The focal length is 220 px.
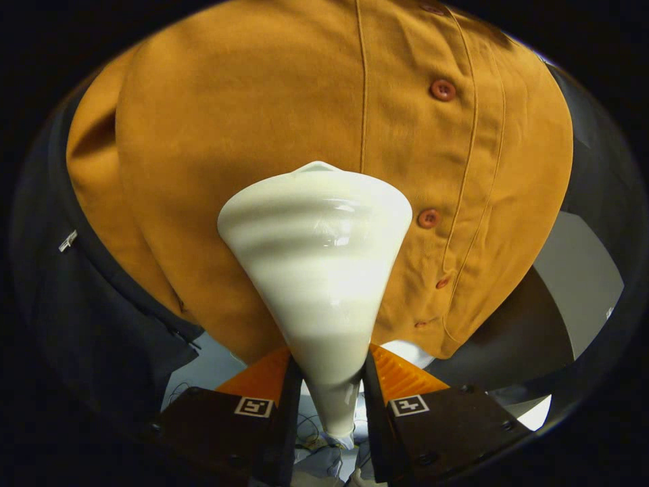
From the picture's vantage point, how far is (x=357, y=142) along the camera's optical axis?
0.318 ft

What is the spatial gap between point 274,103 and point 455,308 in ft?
0.869

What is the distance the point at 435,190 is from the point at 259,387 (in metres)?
0.156

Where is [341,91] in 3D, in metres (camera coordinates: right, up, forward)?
(0.006, 0.079, 0.077)

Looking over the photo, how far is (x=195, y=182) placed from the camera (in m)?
0.093

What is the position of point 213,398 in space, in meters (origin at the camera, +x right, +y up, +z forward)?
(-0.045, -0.069, 0.057)

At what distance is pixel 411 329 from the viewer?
22.6cm

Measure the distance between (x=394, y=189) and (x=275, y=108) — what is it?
0.259 feet

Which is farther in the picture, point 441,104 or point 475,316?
point 475,316

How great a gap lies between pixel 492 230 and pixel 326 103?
163mm

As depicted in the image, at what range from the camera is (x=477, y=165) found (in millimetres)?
107

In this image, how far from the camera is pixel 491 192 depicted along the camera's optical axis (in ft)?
0.399

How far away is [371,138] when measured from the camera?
0.096 m

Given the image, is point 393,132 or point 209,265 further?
point 209,265

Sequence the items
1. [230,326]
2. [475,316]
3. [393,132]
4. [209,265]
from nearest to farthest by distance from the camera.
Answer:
[393,132]
[209,265]
[230,326]
[475,316]

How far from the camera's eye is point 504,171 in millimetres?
110

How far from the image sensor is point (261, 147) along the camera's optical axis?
0.294 ft

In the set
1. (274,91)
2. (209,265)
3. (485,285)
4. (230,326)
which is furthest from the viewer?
(485,285)

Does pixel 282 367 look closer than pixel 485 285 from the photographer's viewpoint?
Yes

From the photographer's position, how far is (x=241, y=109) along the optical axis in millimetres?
73

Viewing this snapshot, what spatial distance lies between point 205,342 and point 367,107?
123.2cm

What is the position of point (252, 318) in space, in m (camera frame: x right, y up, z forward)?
(-0.056, -0.065, 0.155)

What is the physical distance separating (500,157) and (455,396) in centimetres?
16.0
